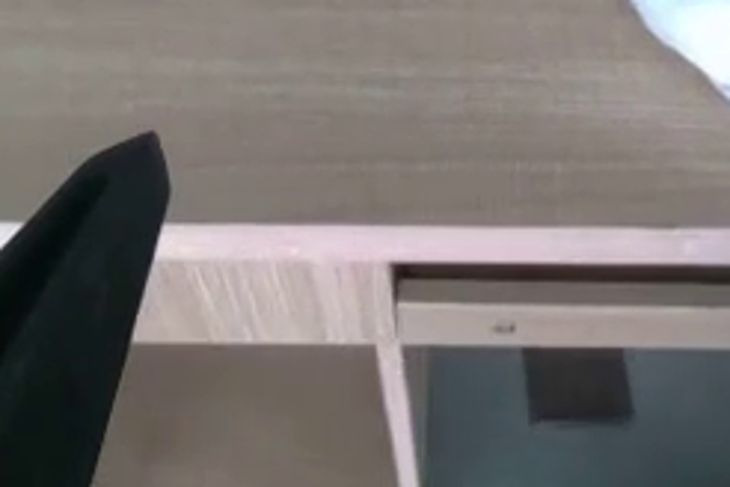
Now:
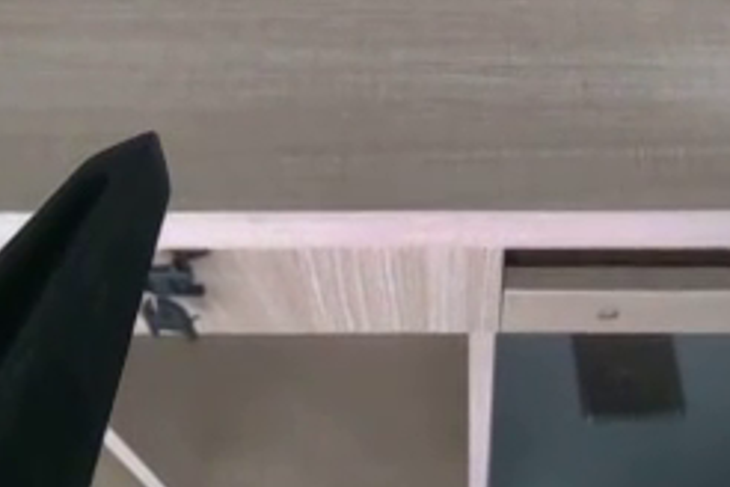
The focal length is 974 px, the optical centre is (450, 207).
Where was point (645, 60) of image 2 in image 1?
[531, 74]
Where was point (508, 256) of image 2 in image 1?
[397, 270]
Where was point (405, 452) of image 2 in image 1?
[338, 461]
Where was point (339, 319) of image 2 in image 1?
[237, 329]
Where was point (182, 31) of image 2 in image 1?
[69, 39]
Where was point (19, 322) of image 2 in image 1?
on the gripper
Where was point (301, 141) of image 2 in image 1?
[178, 152]
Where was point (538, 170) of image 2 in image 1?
[413, 184]
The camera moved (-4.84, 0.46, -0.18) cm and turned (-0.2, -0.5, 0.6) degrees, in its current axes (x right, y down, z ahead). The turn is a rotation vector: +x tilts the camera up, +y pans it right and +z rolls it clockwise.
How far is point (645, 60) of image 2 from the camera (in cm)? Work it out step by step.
Match in image 1: (531, 74)
Lens distortion: small
Corrected for the turn = (531, 74) rotated by (0.2, 0.5, -0.6) degrees = (538, 70)
Disparity in x = 538 - 645 = -107 px
Pixels from centre = 538 - 450 = 88 px
Depth = (focal length * move right - pixels from centre * move ahead) / disparity = (974 * (-4.84) - 88 * (-0.18)) / (-107) = (-4714.16 - (-15.84)) / (-107) = -4698.32 / (-107) = 43.9 cm
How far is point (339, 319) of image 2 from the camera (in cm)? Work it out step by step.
Match in image 1: (237, 329)
Lens distortion: small
Corrected for the turn = (237, 329) rotated by (0.2, 0.5, -0.6) degrees = (247, 327)
Disparity in x = 247 - 339 = -92 px
Pixels from centre = 247 - 450 = -203 px
Depth = (focal length * move right - pixels from centre * move ahead) / disparity = (974 * (-4.84) - (-203) * (-0.18)) / (-92) = (-4714.16 - 36.54) / (-92) = -4750.7 / (-92) = 51.6 cm
